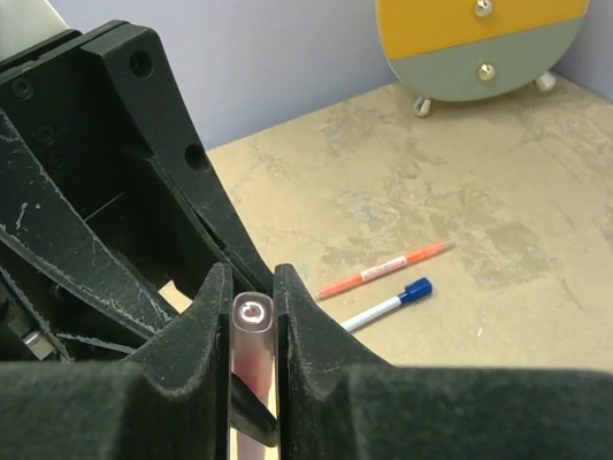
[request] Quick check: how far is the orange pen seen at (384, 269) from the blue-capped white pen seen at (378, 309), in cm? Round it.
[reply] Around 5 cm.
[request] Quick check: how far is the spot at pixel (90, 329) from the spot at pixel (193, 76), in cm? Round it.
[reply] Around 62 cm.
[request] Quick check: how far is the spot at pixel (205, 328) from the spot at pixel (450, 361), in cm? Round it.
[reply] Around 38 cm.
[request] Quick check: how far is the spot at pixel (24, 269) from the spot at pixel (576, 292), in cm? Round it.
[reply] Around 46 cm.
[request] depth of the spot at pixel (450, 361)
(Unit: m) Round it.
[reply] Around 0.43 m.
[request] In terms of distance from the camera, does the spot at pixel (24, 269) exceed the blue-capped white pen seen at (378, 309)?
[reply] No.
